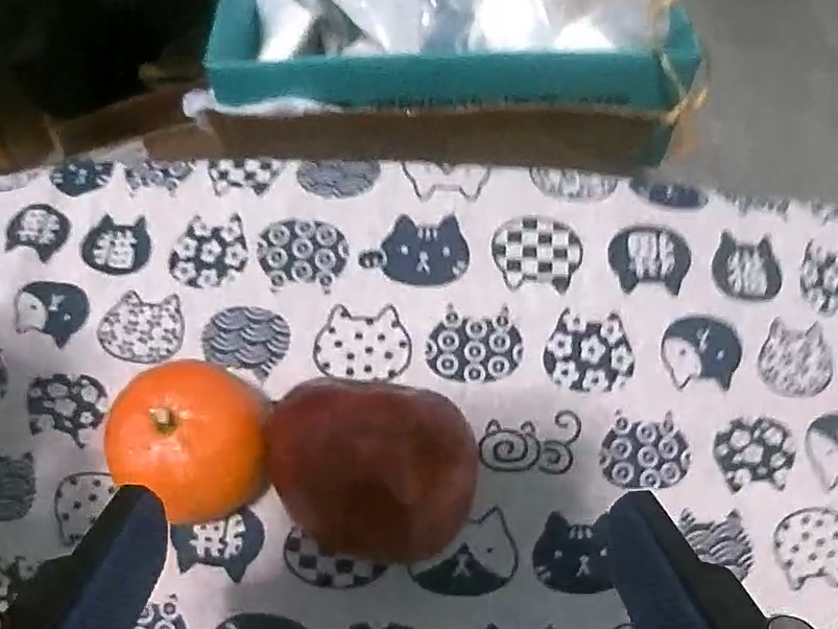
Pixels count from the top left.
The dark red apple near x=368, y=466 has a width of 7 cm.
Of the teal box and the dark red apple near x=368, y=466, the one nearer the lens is the dark red apple.
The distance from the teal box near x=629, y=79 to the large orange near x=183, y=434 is 37 cm.
